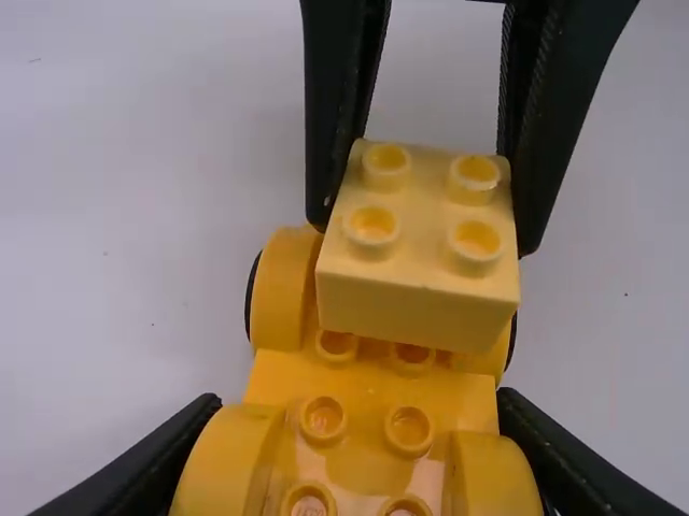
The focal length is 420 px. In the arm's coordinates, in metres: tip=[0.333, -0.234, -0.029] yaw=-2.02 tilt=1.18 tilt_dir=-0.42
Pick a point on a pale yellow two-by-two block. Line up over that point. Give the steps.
Pale yellow two-by-two block: pixel (420, 210)
Where the gripper would land: (355, 414)
Gap right in the picture ≈ 0.015 m
Gap up in the picture ≈ 0.020 m
Picture right, in the arm's axes = (cos(yaw), sin(yaw)) = (cos(-2.02), sin(-2.02)) = (-0.434, -0.901)
Picture up, in the arm's axes = (-sin(yaw), cos(yaw)) = (0.901, -0.434)
Move = gap right × picture right + gap up × picture up = 0.015 × (-0.434, -0.901) + 0.020 × (0.901, -0.434) = (0.012, -0.022) m
New position = tip + move = (0.333, -0.234) + (0.012, -0.022) = (0.345, -0.256) m
Distance to move = √(0.012² + (-0.022)²) = 0.025 m
Already lined up (within 0.02 m)? 0.025 ≥ 0.02, so no
